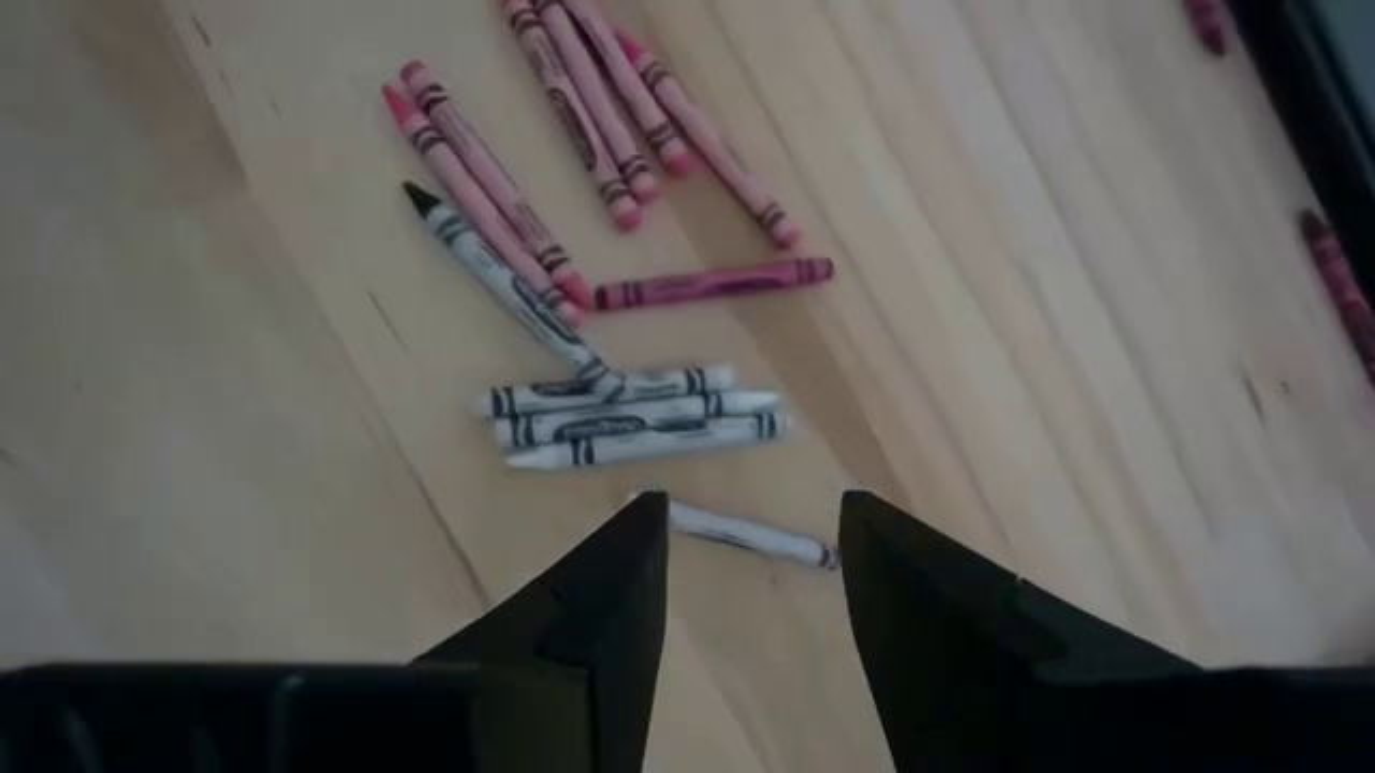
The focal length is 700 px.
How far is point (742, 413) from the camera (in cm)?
23.2
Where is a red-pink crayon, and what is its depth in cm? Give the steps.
Position in the image: (417, 129)
Edges: (383, 86), (569, 322)
Size in the image = sqrt((569 - 383)^2 + (322 - 86)^2) = 300 px
Physical size ≈ 9.1 cm
Depth = focal length * physical size / size in the image = 700 * 9.1 / 300 = 21.2 cm
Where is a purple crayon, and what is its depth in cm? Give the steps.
Position in the image: (785, 275)
Edges: (595, 300), (831, 268)
Size in the image = sqrt((831 - 595)^2 + (300 - 268)^2) = 238 px
Physical size ≈ 8.2 cm
Depth = focal length * physical size / size in the image = 700 * 8.2 / 238 = 24.1 cm
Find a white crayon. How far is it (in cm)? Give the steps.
Position in the image: (527, 430)
Edges: (497, 434), (778, 396)
Size in the image = sqrt((778 - 497)^2 + (434 - 396)^2) = 284 px
Physical size ≈ 9.2 cm
Depth = focal length * physical size / size in the image = 700 * 9.2 / 284 = 22.7 cm
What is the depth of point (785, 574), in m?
0.236
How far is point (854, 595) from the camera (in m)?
0.097
